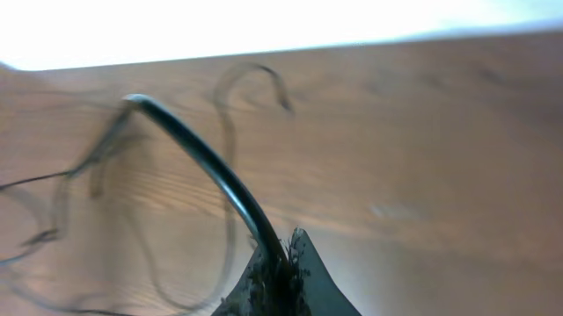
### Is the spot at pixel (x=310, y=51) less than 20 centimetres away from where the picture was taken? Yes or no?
No

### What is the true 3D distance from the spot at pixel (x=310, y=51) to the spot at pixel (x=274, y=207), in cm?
32 centimetres

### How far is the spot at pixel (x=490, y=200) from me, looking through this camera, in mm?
399 millimetres

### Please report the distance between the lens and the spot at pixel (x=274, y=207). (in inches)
20 inches

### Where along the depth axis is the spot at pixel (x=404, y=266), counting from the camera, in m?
0.41 metres

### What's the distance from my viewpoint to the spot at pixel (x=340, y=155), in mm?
490 millimetres

